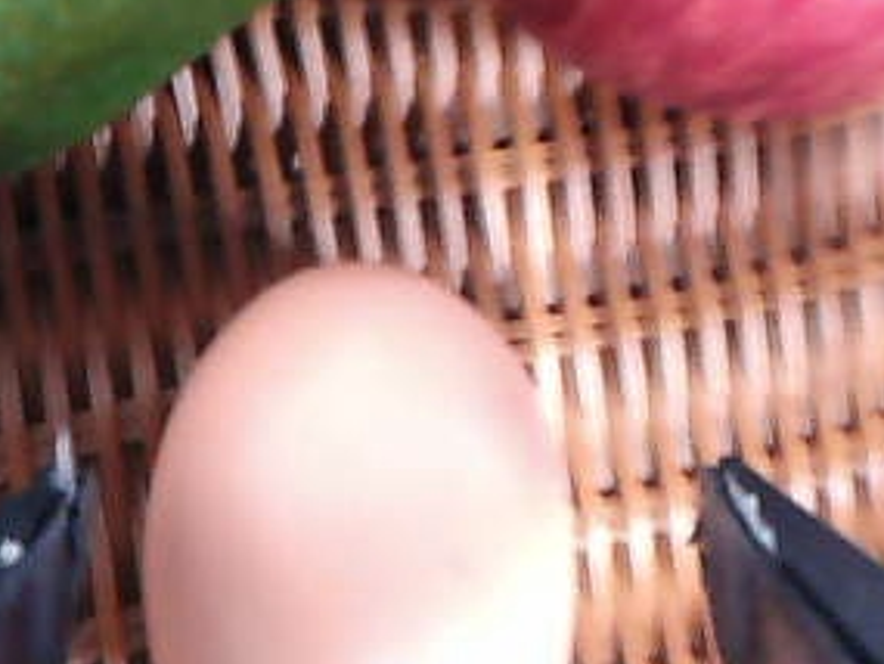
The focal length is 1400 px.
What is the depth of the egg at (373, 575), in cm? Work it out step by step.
Actual size ~ 4.3 cm
Opposite edges: (144, 575), (575, 575)
Size in the image = 575 - 144 = 431 px
Depth = focal length * actual size / size in the image = 1400 * 4.3 / 431 = 14.0 cm
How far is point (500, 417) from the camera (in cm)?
13.9
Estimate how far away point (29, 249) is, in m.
0.167
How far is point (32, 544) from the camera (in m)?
0.108
